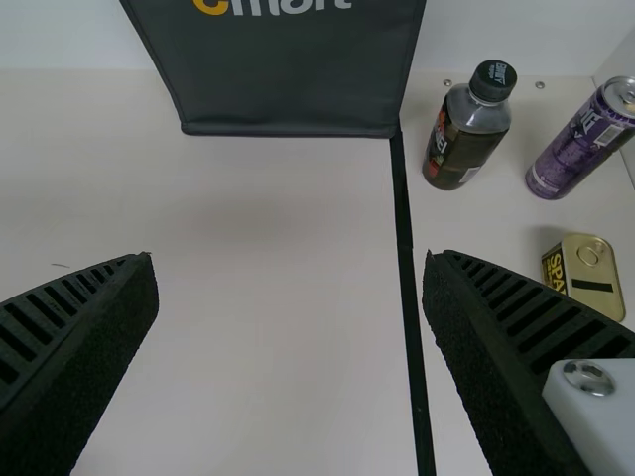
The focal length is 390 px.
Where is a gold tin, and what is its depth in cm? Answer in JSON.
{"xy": [578, 267], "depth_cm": 41.5}
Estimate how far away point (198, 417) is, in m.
0.392
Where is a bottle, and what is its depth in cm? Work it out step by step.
Position in the image: (474, 114)
Endpoints: (440, 113), (502, 137)
Size in pixels = √((502 − 440)² + (137 − 113)²) = 66 px
Real size ≈ 7.0 cm
Distance = focal length × real size / size in pixels = 390 × 7.0 / 66 = 41.4 cm
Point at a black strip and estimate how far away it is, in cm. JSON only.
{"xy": [424, 450], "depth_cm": 38.3}
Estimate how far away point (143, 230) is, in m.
0.480
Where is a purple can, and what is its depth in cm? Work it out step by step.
Position in the image: (600, 128)
Endpoints: (569, 122), (607, 156)
Size in pixels = √((607 − 569)² + (156 − 122)²) = 51 px
Real size ≈ 5.3 cm
Distance = focal length × real size / size in pixels = 390 × 5.3 / 51 = 40.5 cm
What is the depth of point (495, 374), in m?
0.072
